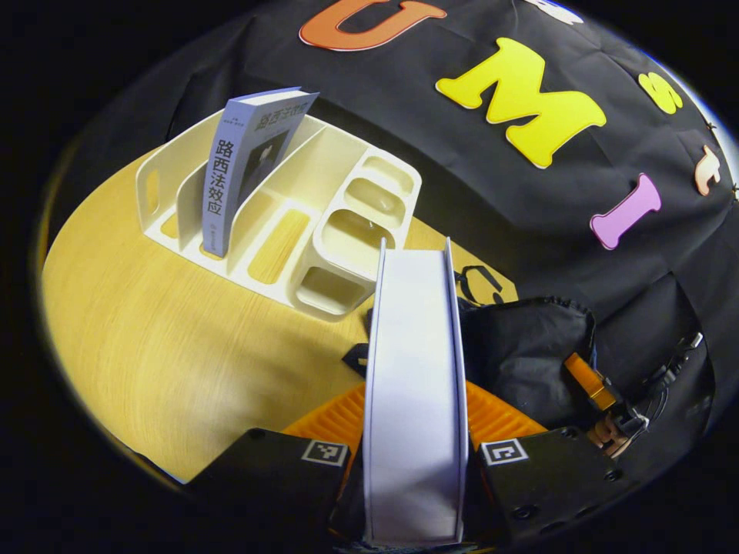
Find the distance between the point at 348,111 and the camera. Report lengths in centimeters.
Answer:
42.7
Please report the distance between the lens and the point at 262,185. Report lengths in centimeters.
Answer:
22.7
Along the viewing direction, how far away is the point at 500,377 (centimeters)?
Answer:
32.4
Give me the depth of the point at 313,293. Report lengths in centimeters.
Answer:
31.8
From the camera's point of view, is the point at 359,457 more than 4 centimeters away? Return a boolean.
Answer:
True
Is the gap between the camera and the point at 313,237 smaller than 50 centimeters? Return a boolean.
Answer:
True
